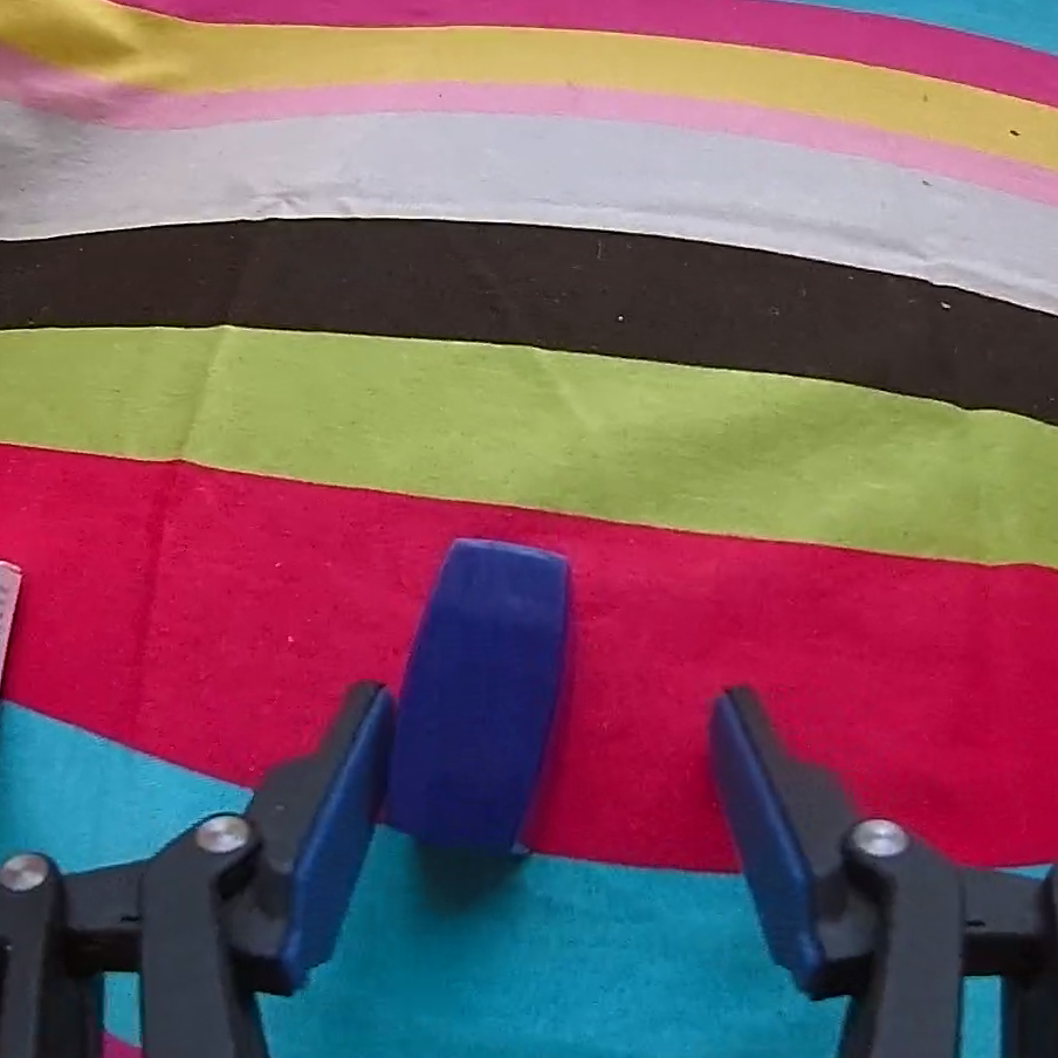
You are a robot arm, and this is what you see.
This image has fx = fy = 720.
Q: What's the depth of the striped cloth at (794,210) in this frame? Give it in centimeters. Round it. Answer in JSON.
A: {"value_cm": 19}
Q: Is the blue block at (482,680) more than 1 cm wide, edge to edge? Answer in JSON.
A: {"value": true}
